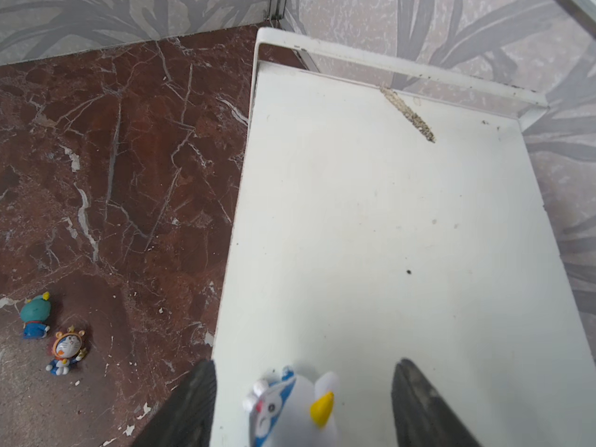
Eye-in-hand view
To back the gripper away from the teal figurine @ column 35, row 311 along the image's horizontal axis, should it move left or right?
Right
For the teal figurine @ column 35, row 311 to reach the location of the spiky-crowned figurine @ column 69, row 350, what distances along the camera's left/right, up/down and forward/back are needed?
Right by 4.8 centimetres, down by 4.1 centimetres, back by 0.8 centimetres
